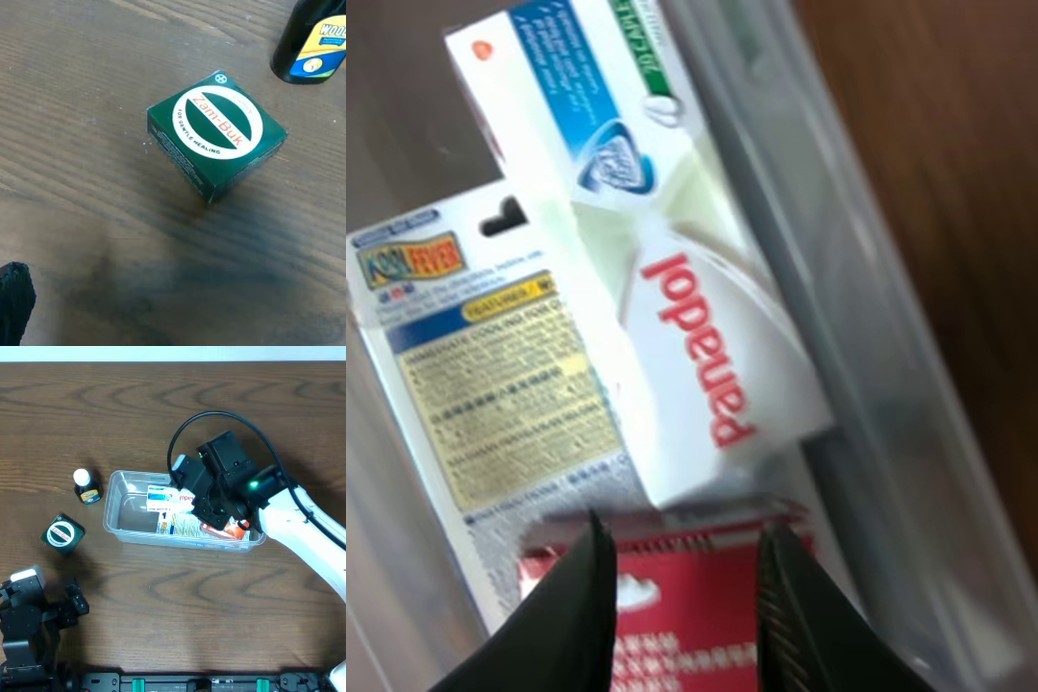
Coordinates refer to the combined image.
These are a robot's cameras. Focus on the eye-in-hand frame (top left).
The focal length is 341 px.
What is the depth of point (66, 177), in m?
0.21
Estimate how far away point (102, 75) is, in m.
0.25
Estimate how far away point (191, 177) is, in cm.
20.5
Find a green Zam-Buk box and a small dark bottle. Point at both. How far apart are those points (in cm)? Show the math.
Green Zam-Buk box: at (217, 134), depth ≈ 20.4 cm
Small dark bottle: at (328, 26), depth ≈ 22.5 cm
Offset in the image plane ≈ 10.6 cm
Depth offset = 22.5 - 20.4 = 2.1 cm
Distance = √(offset in the image plane² + depth offset²) = √(10.6² + 2.1²) = 10.8 cm
